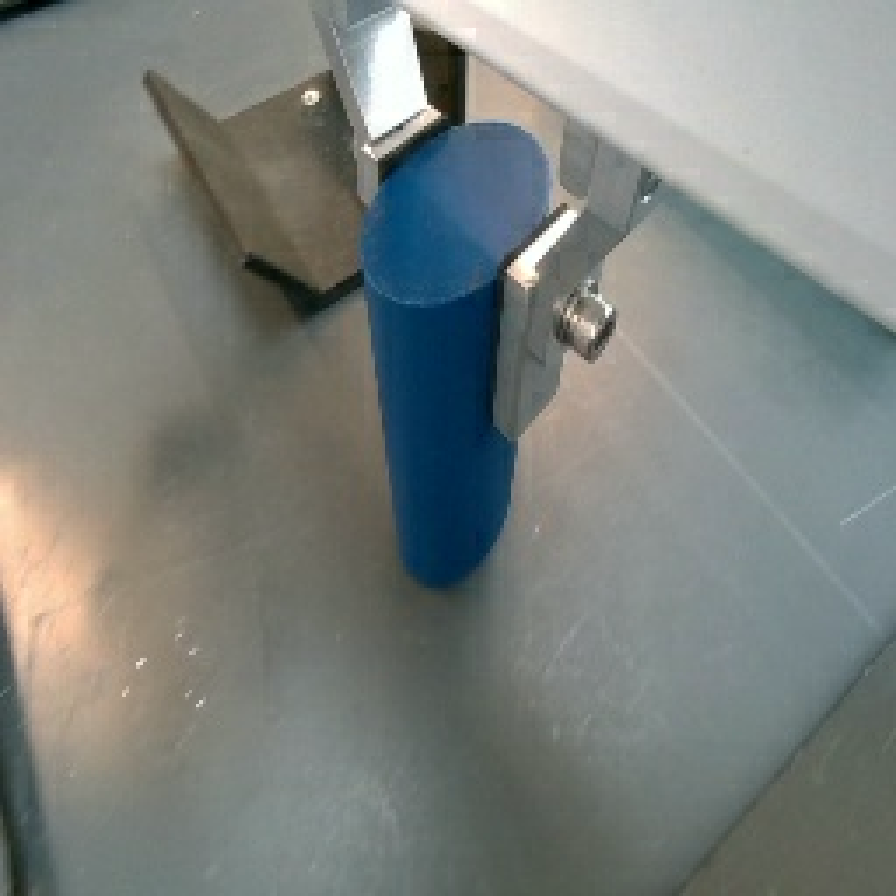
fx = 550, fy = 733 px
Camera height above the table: 179 mm
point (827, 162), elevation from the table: 142 mm
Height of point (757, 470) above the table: 0 mm
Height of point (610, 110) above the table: 134 mm
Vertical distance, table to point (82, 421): 0 mm
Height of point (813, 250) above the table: 135 mm
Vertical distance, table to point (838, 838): 22 mm
